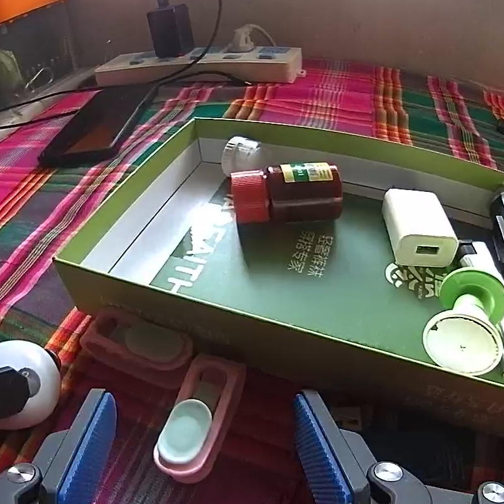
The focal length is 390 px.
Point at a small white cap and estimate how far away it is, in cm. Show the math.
Pixel: (241, 151)
Opposite edges: (220, 159), (261, 148)
Size in the image = √((261 − 220)² + (159 − 148)²) = 42 px
Physical size ≈ 2.5 cm
Distance from the camera = focal length × physical size ÷ size in the image = 390 × 2.5 ÷ 42 = 23.2 cm
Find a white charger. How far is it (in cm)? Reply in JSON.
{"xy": [419, 234], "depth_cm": 15.8}
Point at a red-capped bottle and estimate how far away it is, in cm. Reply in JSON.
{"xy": [287, 192], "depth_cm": 18.1}
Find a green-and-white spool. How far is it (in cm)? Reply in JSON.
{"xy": [469, 319], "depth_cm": 11.3}
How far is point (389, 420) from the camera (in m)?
0.127
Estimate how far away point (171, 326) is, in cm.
14.8
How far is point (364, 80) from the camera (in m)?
0.352
